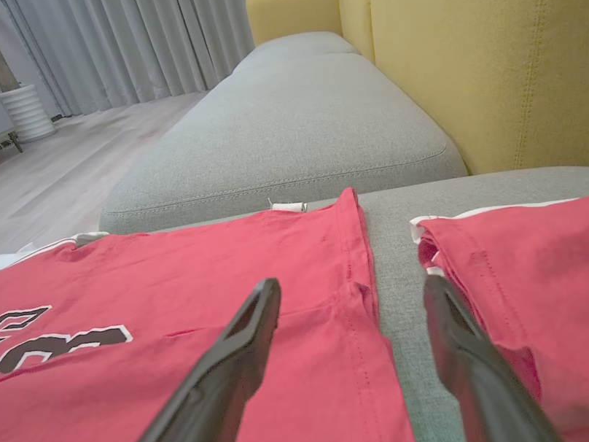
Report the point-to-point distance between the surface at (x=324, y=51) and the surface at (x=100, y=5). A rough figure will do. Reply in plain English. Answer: Straight-line distance, the surface at (x=324, y=51) to the surface at (x=100, y=5): 263 centimetres.
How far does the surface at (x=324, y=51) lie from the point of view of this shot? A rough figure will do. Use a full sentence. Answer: The distance from the camera to the surface at (x=324, y=51) is 147 centimetres.
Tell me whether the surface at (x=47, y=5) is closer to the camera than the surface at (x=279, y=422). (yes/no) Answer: no
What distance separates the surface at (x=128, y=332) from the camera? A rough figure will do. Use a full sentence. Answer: In camera coordinates, the surface at (x=128, y=332) has a depth of 21 centimetres.
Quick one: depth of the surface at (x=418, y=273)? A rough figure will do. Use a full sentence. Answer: From the lens, the surface at (x=418, y=273) is about 21 centimetres away.
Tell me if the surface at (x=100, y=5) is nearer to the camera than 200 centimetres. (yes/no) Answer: no
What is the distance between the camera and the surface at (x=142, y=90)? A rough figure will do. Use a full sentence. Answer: Seen from the camera, the surface at (x=142, y=90) lies at a depth of 351 centimetres.
